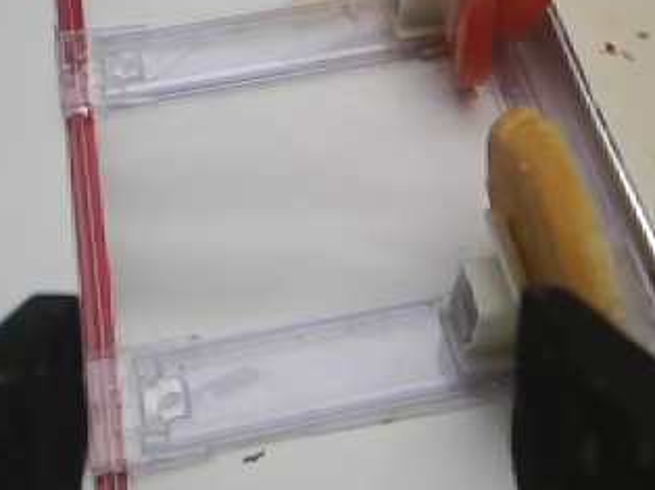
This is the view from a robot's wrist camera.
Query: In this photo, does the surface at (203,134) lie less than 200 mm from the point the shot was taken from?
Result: No.
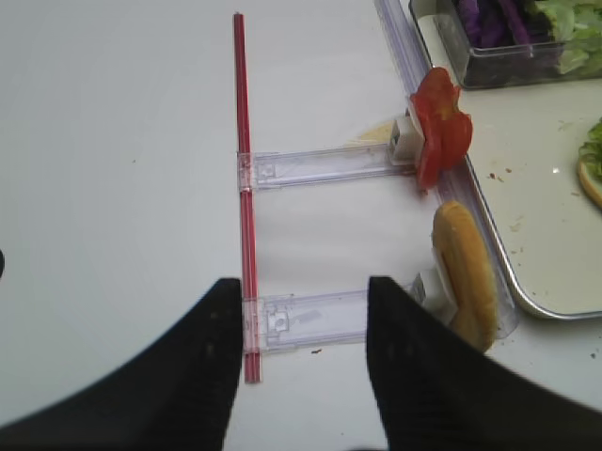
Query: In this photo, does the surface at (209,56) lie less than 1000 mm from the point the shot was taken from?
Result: Yes.
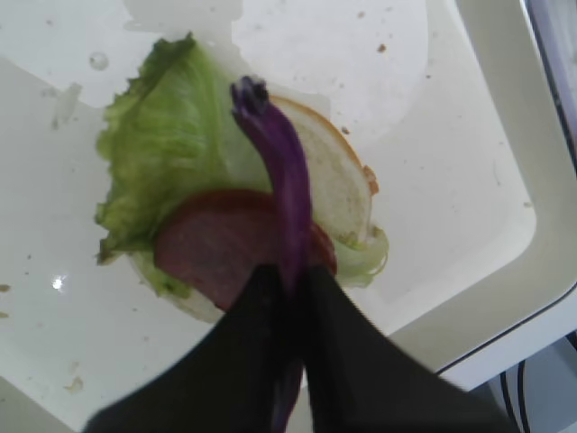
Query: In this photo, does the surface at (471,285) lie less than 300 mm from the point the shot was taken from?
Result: Yes.
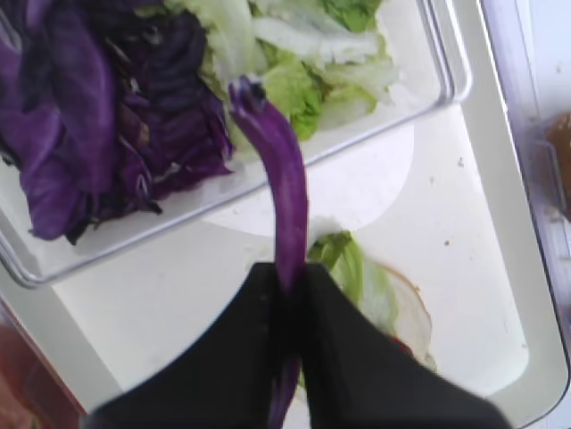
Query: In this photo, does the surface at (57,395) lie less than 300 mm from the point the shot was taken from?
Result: Yes.
